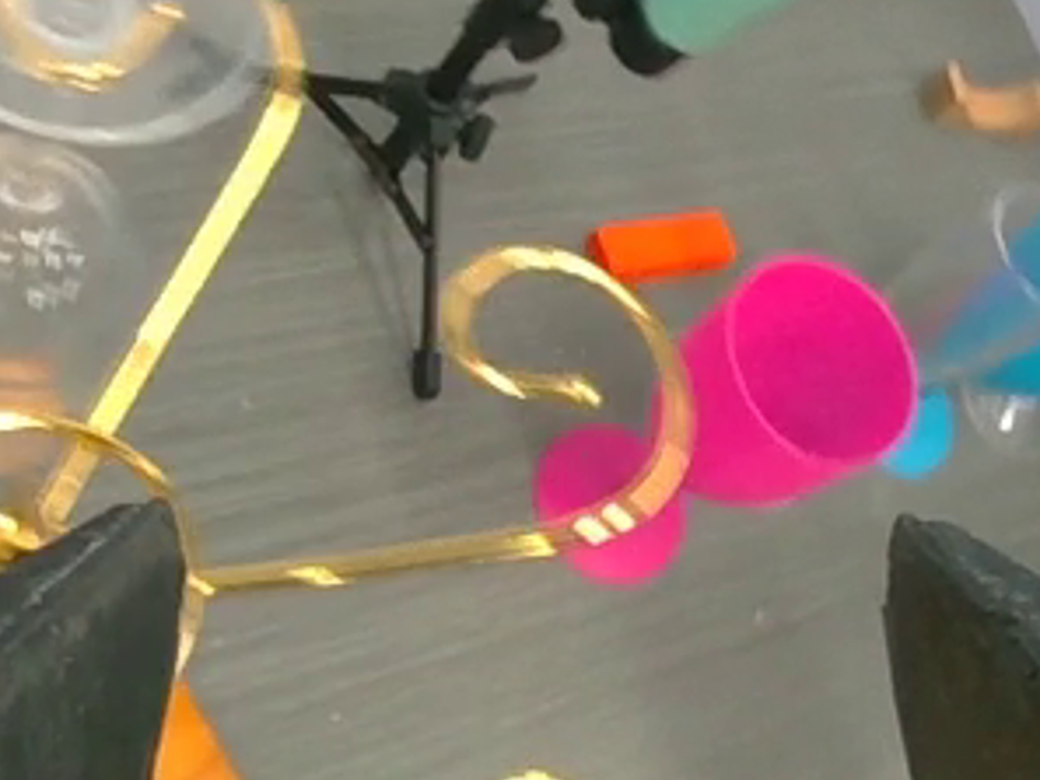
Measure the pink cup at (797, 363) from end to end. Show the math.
Actual size: about 9.0 cm
Opposite edges: (795, 256), (801, 494)
Size in the image = sqrt((801 - 795)^2 + (494 - 256)^2) = 238 px
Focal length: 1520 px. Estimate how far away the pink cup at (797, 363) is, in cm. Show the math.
Distance = focal length * actual size / size in the image = 1520 * 9.0 / 238 = 57.5 cm
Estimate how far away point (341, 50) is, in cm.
72.3
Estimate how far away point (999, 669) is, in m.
0.109
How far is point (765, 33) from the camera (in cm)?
86.1
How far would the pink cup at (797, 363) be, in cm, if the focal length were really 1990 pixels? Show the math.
Distance = focal length * actual size / size in the image = 1990 * 9.0 / 238 = 75.3 cm
